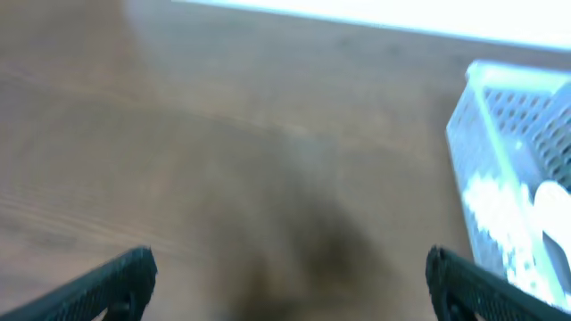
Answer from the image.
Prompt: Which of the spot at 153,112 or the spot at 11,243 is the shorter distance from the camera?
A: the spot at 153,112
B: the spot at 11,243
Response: B: the spot at 11,243

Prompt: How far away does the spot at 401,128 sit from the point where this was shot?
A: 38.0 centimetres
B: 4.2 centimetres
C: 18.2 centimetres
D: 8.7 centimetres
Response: A: 38.0 centimetres

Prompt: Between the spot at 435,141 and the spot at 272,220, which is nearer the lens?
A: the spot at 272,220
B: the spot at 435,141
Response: A: the spot at 272,220

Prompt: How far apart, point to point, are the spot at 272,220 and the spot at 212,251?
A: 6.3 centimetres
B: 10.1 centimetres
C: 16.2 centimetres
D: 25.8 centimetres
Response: A: 6.3 centimetres

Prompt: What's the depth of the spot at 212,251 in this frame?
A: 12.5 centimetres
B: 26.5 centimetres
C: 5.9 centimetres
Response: B: 26.5 centimetres

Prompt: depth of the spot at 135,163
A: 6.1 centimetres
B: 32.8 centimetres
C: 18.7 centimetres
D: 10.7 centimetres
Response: B: 32.8 centimetres

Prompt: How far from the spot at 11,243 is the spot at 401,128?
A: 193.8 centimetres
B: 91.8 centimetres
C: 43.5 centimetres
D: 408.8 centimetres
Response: C: 43.5 centimetres

